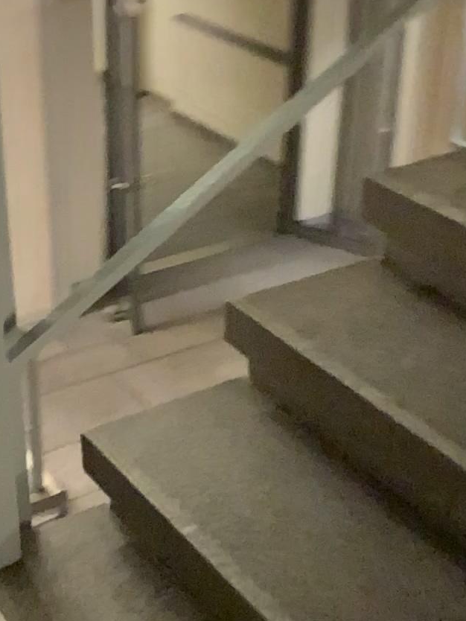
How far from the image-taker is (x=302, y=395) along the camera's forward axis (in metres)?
1.89

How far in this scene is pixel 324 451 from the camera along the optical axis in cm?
186

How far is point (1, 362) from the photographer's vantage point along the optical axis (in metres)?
1.73

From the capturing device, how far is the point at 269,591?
1.58m

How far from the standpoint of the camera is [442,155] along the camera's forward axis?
2111 mm

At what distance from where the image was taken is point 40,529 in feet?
6.38

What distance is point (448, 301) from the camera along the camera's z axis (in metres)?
1.97

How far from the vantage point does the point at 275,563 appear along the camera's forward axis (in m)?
1.63
